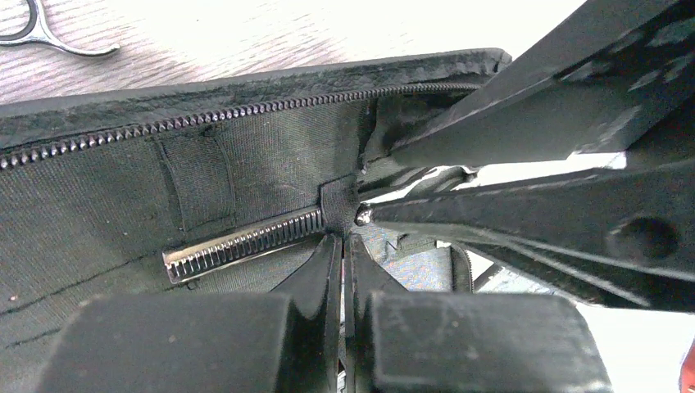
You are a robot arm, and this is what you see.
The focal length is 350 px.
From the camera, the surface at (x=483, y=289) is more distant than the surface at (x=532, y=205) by 17.7cm.
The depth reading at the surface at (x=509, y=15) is 22.0cm.
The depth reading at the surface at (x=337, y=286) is 9.2cm.
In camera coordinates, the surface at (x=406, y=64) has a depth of 12.0cm.
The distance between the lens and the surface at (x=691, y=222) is 5.6cm.
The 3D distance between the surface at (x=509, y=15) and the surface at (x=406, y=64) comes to 14.7cm.
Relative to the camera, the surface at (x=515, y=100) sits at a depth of 9.3cm.
